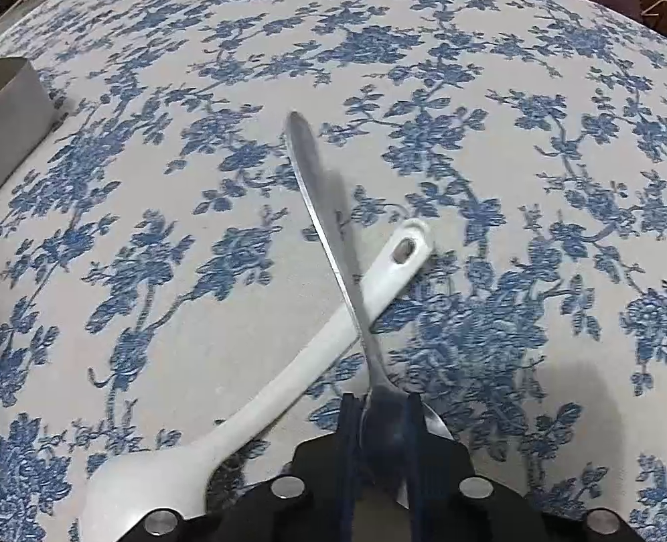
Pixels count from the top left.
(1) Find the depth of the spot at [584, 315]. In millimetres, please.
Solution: It's 137 mm away.
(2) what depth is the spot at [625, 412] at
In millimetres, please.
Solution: 116 mm from the camera.
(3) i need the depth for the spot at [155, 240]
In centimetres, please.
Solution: About 16.8 cm from the camera.
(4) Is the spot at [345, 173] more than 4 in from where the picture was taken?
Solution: Yep.
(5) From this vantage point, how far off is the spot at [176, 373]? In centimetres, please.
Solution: The spot at [176, 373] sits about 13.7 cm away.
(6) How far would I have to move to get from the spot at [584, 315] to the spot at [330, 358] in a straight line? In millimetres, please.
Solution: It's about 98 mm.
